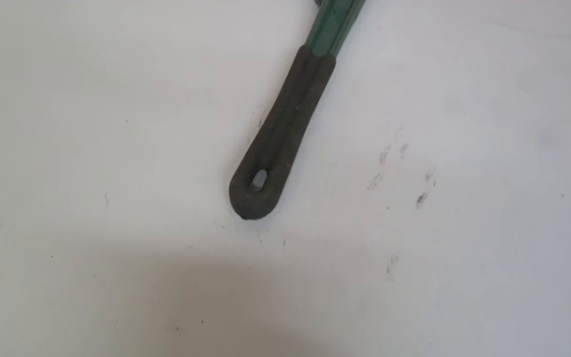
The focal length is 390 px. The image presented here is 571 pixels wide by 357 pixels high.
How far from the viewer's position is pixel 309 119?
0.227 m

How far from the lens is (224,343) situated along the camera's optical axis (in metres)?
0.170

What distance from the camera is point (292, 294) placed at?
18.4 centimetres

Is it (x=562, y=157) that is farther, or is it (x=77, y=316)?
(x=562, y=157)

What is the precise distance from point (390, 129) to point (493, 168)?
5.6cm

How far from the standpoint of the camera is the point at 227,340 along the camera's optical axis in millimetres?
171

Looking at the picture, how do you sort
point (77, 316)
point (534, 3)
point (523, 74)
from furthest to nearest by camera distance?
1. point (534, 3)
2. point (523, 74)
3. point (77, 316)

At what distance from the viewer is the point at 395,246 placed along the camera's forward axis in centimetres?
20.0

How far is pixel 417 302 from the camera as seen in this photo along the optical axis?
186mm

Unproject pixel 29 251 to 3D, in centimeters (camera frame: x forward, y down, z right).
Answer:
(18.4, 3.6, -13.5)

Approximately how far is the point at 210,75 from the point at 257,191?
89 millimetres

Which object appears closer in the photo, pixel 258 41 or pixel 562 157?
pixel 562 157

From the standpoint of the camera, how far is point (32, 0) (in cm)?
28.2

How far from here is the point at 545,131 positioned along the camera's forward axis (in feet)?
0.789

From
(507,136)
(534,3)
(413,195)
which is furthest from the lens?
(534,3)

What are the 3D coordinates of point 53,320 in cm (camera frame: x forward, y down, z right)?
(16.9, 6.4, -11.2)

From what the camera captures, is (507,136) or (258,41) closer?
(507,136)

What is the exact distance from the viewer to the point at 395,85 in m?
0.250

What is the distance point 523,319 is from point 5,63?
0.333 meters

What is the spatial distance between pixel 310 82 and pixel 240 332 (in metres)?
0.139

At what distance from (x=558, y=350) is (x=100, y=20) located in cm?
32.0

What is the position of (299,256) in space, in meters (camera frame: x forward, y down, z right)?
(0.193, 0.037, 0.006)

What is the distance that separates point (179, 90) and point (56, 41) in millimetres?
102
